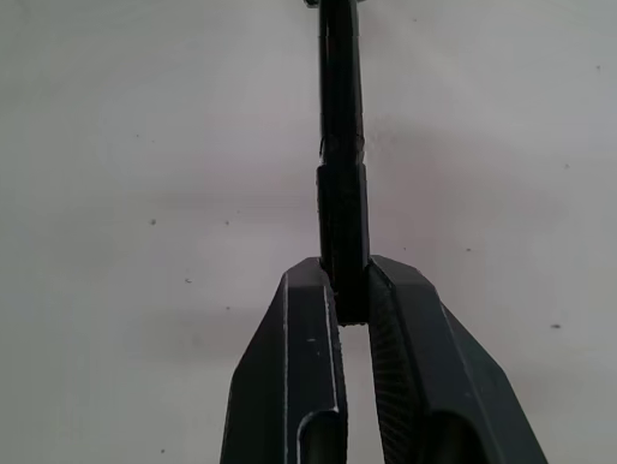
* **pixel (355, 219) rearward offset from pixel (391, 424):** 27 millimetres
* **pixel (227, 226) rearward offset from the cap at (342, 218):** 58 millimetres
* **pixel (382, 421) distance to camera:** 79 millimetres
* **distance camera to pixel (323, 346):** 67 millimetres
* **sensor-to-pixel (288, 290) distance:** 81 millimetres
